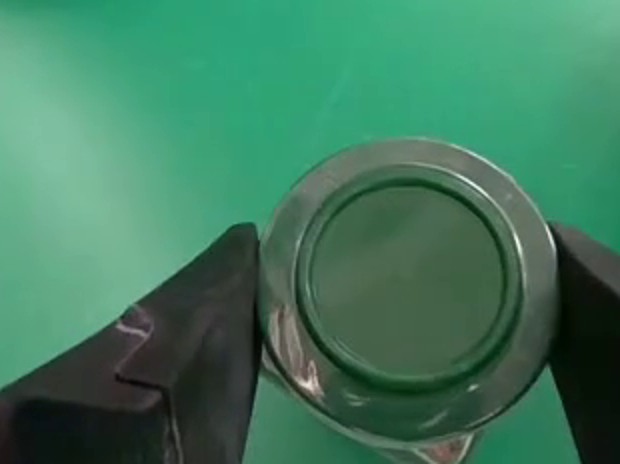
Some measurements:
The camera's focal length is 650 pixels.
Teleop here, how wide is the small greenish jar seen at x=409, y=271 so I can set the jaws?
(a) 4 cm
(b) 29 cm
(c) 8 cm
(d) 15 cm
a
